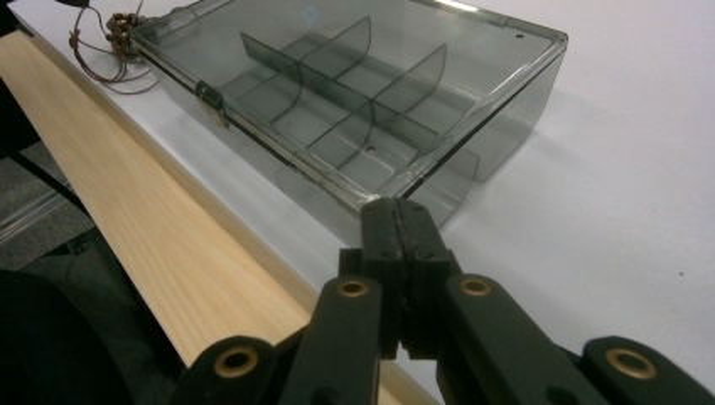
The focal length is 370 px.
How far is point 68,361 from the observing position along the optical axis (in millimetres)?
251

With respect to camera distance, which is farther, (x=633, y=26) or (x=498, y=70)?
(x=633, y=26)

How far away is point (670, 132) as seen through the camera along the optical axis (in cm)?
17.6

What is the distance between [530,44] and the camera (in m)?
0.168

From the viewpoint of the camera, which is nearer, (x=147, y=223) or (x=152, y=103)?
(x=147, y=223)

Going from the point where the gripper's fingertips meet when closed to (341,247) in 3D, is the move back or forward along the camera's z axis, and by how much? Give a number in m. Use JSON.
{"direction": "forward", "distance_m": 0.045}

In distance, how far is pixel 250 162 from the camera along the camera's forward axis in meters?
0.187

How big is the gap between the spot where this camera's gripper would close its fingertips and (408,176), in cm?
1.8

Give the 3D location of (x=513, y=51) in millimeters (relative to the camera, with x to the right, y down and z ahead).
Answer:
(77, -74, 177)

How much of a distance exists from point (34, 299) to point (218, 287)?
0.217m

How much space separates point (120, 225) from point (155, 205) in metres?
0.022

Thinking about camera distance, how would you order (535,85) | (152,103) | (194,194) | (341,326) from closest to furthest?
(341,326) < (535,85) < (194,194) < (152,103)

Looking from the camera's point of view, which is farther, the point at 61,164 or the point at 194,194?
the point at 61,164

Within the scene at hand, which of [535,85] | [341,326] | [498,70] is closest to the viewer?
[341,326]

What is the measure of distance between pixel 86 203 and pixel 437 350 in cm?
24.1

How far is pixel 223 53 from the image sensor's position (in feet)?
0.755

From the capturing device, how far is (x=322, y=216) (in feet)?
0.511

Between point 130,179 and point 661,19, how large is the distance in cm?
35.0

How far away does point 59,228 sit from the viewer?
1069 mm

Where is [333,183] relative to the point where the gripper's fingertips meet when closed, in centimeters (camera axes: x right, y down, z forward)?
(-1.6, -1.5, 0.4)

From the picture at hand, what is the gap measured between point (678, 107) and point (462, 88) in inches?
4.22

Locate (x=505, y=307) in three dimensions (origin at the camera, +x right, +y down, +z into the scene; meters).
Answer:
(0.026, 0.018, 0.063)

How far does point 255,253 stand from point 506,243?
4.60 inches

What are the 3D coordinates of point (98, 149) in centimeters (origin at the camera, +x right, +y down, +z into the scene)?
(-18.1, -3.8, 25.6)

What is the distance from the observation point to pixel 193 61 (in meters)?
0.218

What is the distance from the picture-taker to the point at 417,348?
0.252 ft

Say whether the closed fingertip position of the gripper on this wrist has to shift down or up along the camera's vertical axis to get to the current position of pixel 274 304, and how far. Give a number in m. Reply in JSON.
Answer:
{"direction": "down", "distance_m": 0.037}
